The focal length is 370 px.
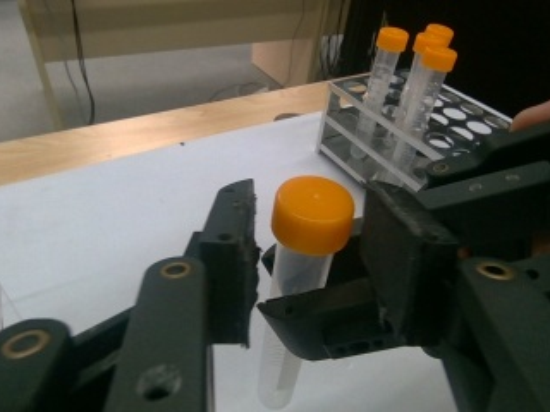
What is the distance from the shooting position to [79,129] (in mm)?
397

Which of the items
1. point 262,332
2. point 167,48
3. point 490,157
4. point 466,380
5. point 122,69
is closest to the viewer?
point 466,380

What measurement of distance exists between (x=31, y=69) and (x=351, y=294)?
95.84 inches

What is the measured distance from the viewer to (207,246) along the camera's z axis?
7.6 centimetres

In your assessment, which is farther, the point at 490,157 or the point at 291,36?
the point at 291,36

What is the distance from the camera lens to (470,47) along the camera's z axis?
3.494 feet

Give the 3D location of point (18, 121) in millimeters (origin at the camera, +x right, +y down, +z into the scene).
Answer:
(-1122, -371, 1604)

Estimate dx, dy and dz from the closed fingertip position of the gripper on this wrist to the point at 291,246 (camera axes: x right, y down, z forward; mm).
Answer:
(-4, 9, -15)

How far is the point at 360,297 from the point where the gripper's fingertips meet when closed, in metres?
0.029

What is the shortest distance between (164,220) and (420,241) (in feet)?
0.790

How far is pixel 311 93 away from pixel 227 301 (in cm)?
47.9

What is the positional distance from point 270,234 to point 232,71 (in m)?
2.099

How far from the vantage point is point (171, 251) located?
261mm

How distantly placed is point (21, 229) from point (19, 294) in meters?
0.058

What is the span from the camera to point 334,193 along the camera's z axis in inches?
3.91

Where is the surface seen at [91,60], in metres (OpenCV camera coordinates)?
(-1.053, -0.835, 2.121)

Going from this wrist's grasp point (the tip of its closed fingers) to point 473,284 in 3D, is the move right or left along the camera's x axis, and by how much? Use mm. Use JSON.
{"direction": "right", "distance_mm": 24}

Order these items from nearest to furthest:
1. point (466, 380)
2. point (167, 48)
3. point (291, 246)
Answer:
1. point (466, 380)
2. point (291, 246)
3. point (167, 48)

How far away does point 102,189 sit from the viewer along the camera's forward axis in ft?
0.984

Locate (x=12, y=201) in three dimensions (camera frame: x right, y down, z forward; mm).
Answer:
(-199, -3, 280)

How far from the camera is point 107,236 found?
10.40 inches

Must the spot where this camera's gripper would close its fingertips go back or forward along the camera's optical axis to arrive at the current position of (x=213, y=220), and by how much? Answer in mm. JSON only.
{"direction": "back", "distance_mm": 27}

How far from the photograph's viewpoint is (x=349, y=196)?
0.324ft

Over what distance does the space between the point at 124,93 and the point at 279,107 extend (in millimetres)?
1652

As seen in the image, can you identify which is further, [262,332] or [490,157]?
[262,332]

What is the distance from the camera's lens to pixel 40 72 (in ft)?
4.282
